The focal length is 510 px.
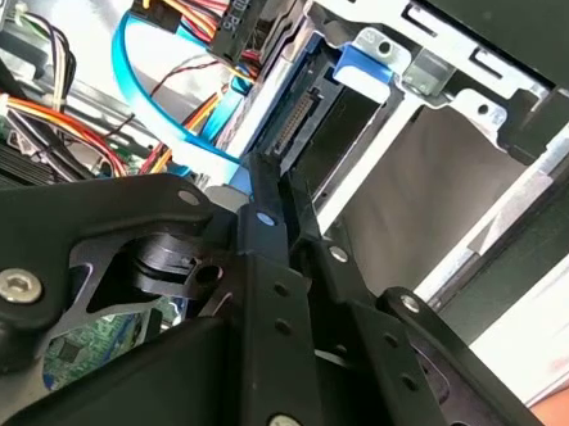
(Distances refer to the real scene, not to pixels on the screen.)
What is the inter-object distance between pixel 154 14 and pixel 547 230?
13.6cm

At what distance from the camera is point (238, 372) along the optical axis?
0.240ft

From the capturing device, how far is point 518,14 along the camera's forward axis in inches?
5.14

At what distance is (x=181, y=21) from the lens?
6.00 inches

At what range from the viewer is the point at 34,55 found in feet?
0.95

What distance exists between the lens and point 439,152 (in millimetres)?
258

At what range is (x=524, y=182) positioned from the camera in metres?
0.16

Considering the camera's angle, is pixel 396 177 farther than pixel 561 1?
Yes

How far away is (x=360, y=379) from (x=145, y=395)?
39 mm

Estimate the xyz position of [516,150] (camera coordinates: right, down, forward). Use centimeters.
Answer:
(6.6, -1.8, 15.3)

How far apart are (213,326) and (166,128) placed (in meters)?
0.08

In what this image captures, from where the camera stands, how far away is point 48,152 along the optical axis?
24.3 cm

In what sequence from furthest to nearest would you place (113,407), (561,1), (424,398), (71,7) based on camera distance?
(71,7)
(561,1)
(424,398)
(113,407)

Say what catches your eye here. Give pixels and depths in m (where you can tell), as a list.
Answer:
- disk [305, 110]: 0.164 m
- blue data cable [171, 136]

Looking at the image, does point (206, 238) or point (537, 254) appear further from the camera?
point (537, 254)

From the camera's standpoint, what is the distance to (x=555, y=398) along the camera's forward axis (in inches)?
17.59

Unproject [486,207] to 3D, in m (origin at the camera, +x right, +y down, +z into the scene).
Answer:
(0.072, -0.002, 0.190)

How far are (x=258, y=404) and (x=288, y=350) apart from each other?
14mm
